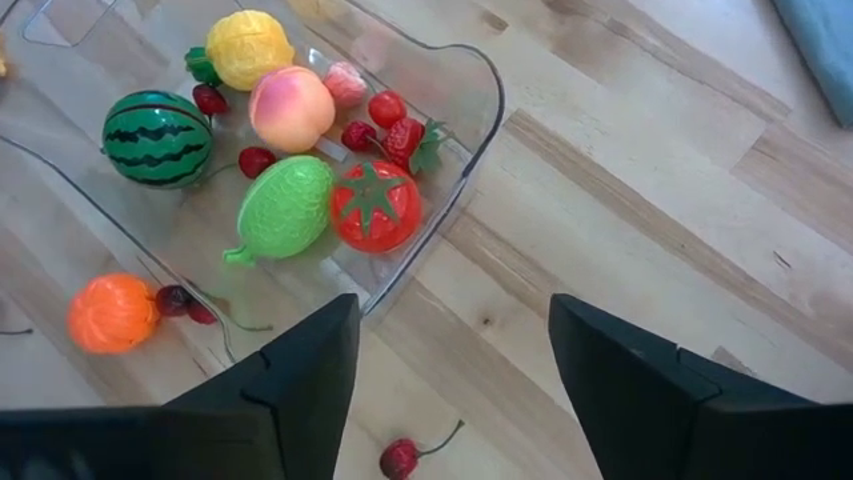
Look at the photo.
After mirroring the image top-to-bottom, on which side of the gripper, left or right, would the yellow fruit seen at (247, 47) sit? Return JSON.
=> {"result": "left"}
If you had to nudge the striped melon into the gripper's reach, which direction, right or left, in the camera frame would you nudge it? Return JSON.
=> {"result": "right"}
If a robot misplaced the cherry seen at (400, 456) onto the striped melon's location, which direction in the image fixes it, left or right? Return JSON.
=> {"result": "right"}
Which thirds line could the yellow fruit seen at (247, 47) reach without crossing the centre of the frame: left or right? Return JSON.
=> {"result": "left"}
